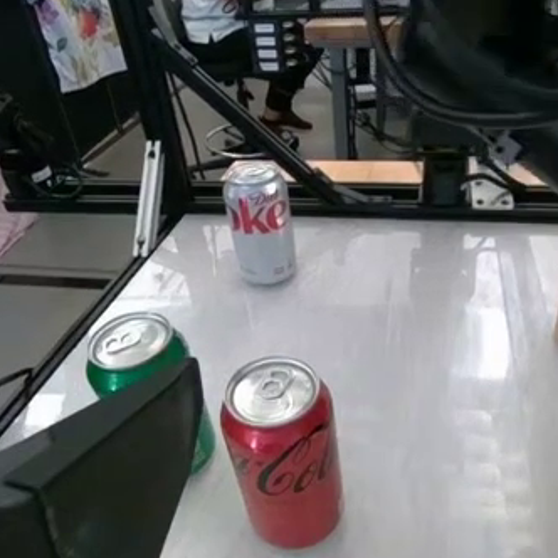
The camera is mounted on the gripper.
Question: If the green can at pixel (138, 347) and the red can at pixel (278, 421) were packed in a box in reverse order from how the photo shows them, which side would the green can at pixel (138, 347) be on, right or left?
Answer: right

Question: Is there more horizontal room between the green can at pixel (138, 347) and the right edge of the photo than between it and the left edge?
Answer: yes

